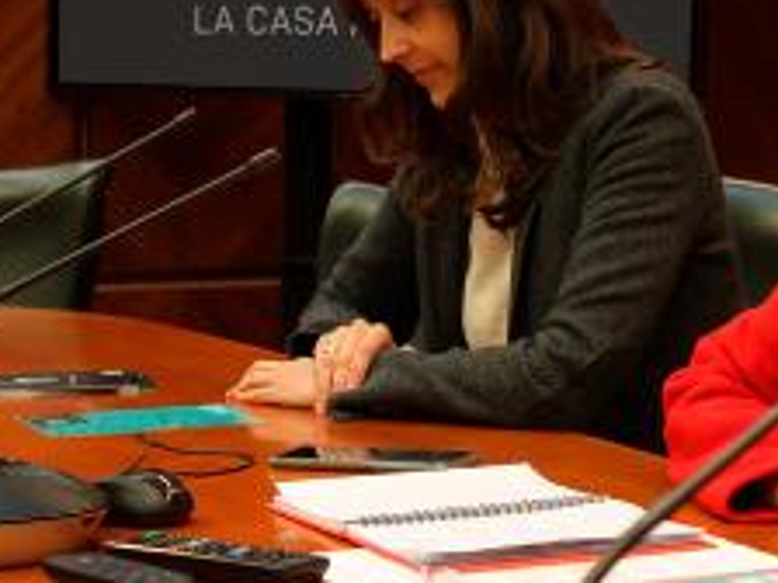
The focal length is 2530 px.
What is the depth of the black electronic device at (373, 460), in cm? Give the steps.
Edges: (271, 457), (476, 463)
Physical size ≈ 18.8 cm
Size in pixels = sqrt((476 - 271)^2 + (463 - 457)^2) = 205 px
Depth = focal length * physical size / size in pixels = 2530 * 18.8 / 205 = 232.0 cm
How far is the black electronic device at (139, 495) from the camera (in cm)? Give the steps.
Edges: (101, 496), (194, 497)
Physical size ≈ 7.5 cm
Size in pixels = sqrt((194 - 101)^2 + (497 - 496)^2) = 93 px
Depth = focal length * physical size / size in pixels = 2530 * 7.5 / 93 = 204.0 cm
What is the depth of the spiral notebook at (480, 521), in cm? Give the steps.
Edges: (295, 519), (636, 505)
Physical size ≈ 27.2 cm
Size in pixels = sqrt((636 - 295)^2 + (519 - 505)^2) = 341 px
Depth = focal length * physical size / size in pixels = 2530 * 27.2 / 341 = 201.8 cm
